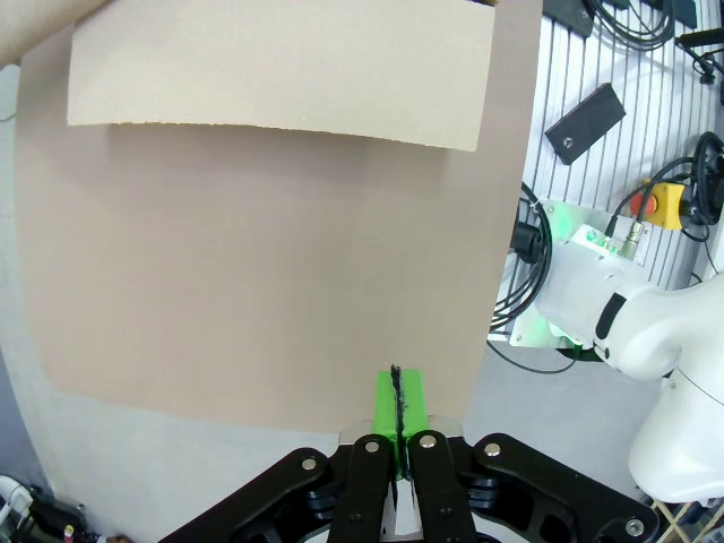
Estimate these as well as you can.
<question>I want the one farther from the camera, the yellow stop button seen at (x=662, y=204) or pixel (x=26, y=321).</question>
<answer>Pixel (x=26, y=321).</answer>
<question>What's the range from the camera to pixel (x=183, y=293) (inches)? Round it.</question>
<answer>17 inches.</answer>
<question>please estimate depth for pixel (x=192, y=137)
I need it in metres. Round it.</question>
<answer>0.37 metres.</answer>
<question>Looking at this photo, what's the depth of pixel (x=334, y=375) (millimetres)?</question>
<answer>465 millimetres.</answer>
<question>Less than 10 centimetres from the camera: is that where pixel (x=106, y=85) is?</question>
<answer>No.</answer>
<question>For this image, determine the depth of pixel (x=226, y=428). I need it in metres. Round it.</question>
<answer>1.46 metres.</answer>
